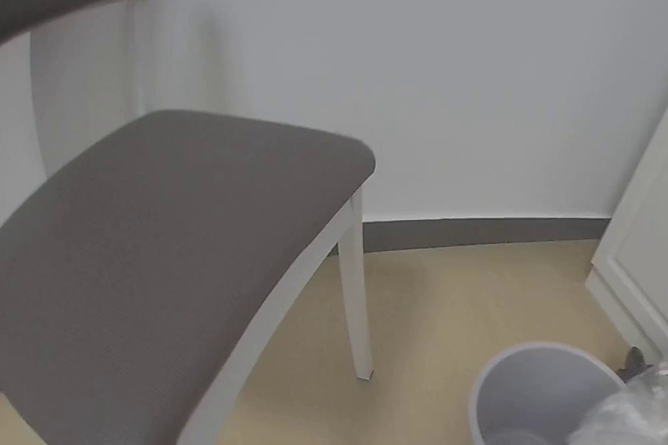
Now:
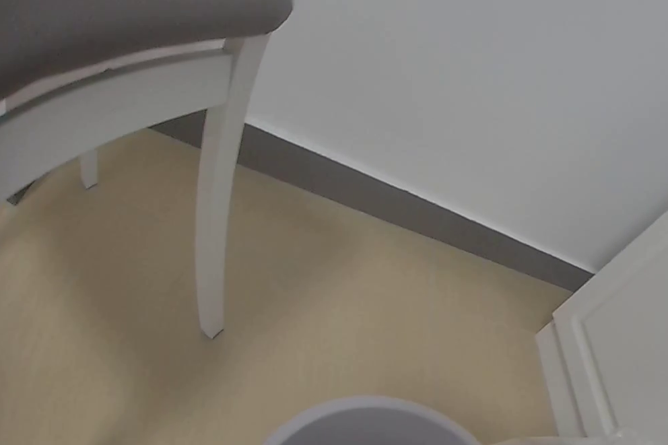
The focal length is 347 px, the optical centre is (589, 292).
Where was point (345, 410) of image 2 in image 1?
[505, 358]
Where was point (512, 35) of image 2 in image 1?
[476, 73]
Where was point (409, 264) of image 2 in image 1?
[473, 269]
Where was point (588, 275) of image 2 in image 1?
[607, 220]
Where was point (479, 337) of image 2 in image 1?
[547, 300]
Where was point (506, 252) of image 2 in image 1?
[537, 230]
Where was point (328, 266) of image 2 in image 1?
[419, 296]
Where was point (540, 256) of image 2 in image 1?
[564, 221]
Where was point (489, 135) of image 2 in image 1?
[490, 151]
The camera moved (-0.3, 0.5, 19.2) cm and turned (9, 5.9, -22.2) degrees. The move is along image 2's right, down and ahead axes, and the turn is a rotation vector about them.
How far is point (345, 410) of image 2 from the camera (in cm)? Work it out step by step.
In image 1: (505, 358)
Lens distortion: too large to triangulate
Depth by eye ≈ 22.9 cm
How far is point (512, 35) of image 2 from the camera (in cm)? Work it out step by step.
In image 1: (476, 73)
Lens distortion: too large to triangulate
Depth by eye ≈ 49.3 cm
